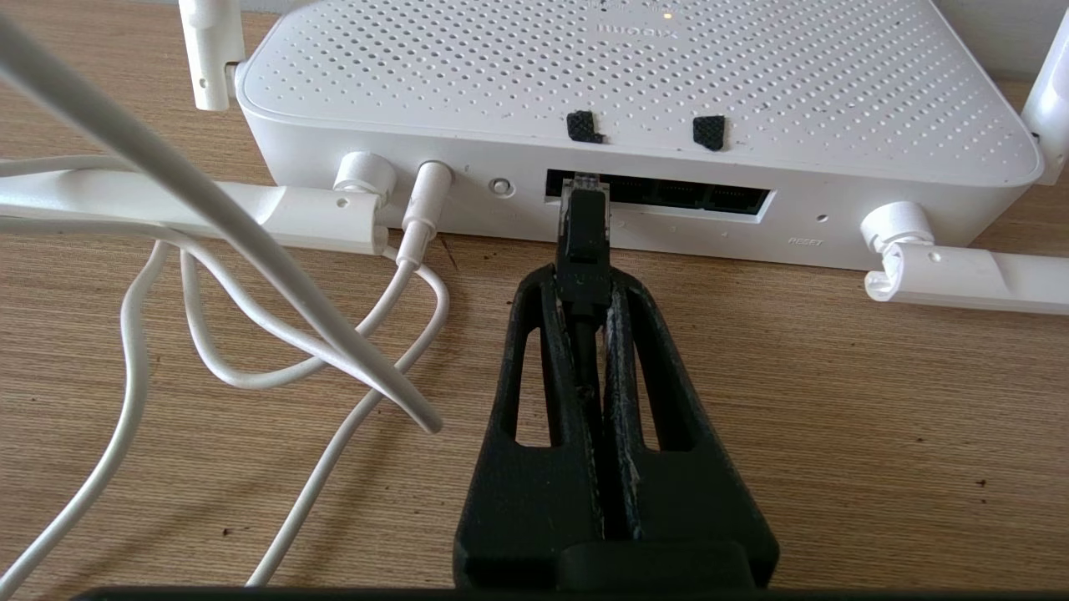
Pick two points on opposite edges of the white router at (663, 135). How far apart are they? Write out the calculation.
Physical size ≈ 19.0 cm
Edges: (253, 135), (1036, 135)
Size in pixels = 1036 - 253 = 783 px
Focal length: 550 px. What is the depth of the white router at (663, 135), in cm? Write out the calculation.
Depth = focal length × physical size / size in pixels = 550 × 19.0 / 783 = 13.3 cm
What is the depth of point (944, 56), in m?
0.148
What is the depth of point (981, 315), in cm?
14.0
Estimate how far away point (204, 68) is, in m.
0.143
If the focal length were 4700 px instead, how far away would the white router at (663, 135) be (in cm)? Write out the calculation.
Depth = focal length × physical size / size in pixels = 4700 × 19.0 / 783 = 114.0 cm
